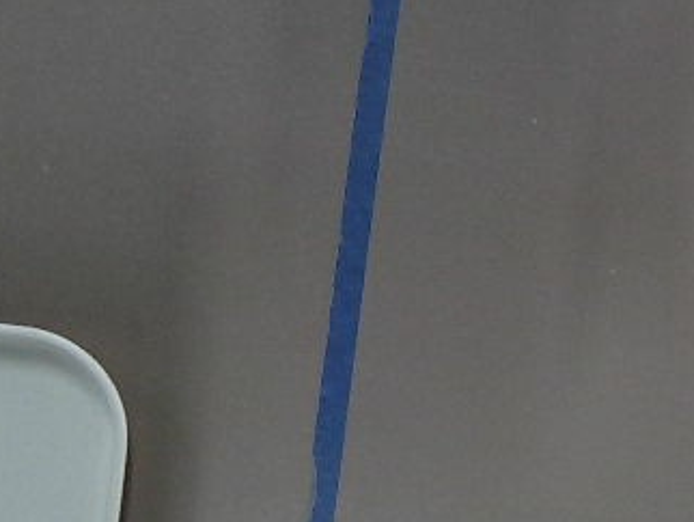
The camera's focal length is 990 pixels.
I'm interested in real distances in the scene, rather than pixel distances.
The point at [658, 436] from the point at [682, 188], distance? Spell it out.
Eight centimetres
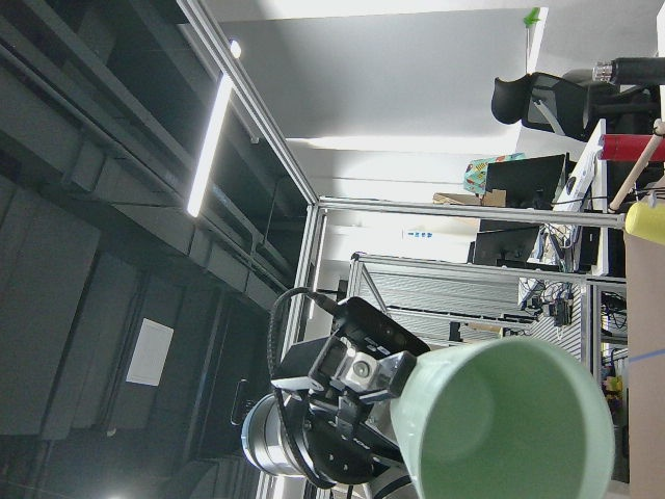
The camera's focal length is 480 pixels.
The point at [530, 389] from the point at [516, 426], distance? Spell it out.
Three centimetres
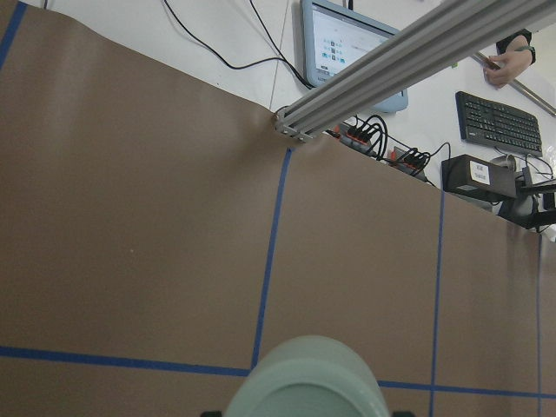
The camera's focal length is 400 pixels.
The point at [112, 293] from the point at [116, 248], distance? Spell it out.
Five centimetres
